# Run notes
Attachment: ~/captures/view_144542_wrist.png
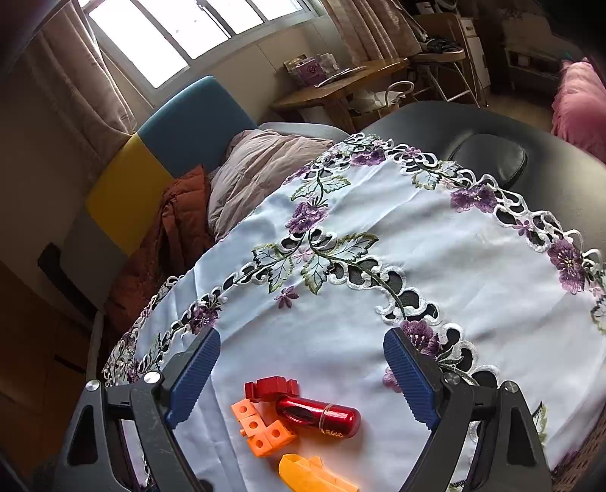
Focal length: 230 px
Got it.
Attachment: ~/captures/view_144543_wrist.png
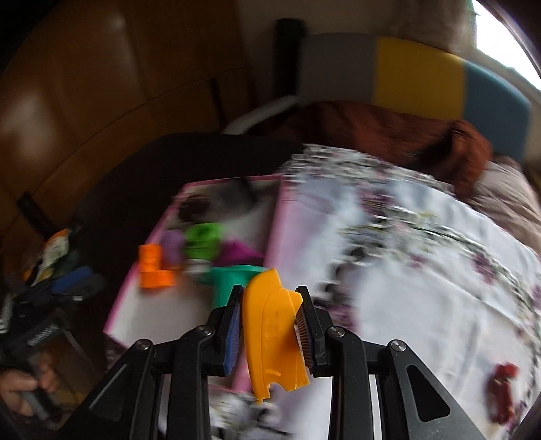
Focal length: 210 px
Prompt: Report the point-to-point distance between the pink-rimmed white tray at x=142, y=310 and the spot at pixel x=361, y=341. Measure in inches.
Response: 10.4 inches

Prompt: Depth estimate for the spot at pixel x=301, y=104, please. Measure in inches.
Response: 33.4 inches

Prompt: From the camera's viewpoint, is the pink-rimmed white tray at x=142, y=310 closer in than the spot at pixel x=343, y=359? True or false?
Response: false

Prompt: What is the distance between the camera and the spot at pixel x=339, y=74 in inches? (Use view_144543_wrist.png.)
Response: 25.5 inches

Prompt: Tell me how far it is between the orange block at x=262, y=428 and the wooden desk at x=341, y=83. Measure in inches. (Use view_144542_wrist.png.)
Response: 37.9 inches

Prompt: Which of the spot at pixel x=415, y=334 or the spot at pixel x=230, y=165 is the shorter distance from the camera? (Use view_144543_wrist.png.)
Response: the spot at pixel x=415, y=334

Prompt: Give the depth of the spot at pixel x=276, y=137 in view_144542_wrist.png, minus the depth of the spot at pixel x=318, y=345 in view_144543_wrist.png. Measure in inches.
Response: 18.3 inches

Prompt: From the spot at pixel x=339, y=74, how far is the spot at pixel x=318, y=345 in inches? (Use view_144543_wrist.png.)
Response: 38.3 inches

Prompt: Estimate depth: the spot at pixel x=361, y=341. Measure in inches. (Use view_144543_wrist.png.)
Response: 2.7 inches

